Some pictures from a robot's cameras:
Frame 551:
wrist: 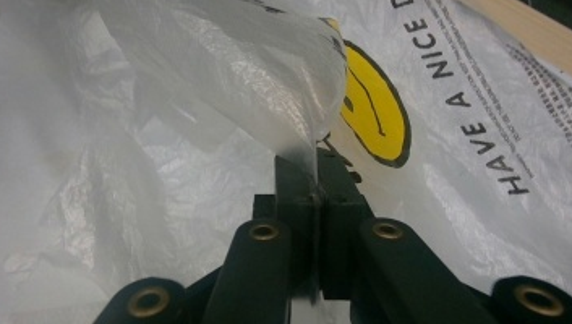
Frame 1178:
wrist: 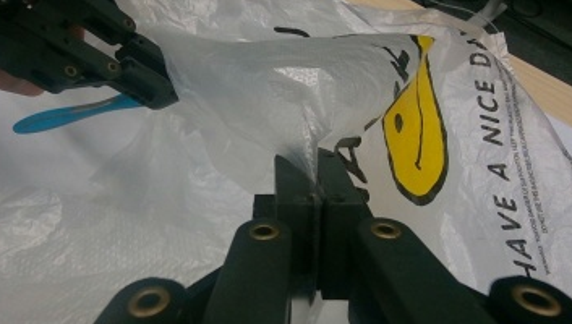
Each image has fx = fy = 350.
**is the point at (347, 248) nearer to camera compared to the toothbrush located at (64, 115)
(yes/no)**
Yes

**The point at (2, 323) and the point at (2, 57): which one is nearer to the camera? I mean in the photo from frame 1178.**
The point at (2, 57) is in front.

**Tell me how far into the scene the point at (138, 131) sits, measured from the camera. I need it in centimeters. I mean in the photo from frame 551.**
Close to 24.9 cm.

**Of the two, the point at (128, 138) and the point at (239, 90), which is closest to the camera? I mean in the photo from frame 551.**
The point at (239, 90) is closer.

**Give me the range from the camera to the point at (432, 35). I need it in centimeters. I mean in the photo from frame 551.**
About 25.9 cm from the camera.

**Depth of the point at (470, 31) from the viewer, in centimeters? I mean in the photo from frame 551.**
25.8 cm.

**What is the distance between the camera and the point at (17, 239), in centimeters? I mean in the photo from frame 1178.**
About 24.3 cm.

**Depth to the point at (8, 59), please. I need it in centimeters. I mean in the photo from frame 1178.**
About 14.9 cm.

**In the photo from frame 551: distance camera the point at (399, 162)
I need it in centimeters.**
It's 26.0 cm away.

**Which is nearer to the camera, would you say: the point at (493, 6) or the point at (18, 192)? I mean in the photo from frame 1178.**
The nearer one is the point at (18, 192).

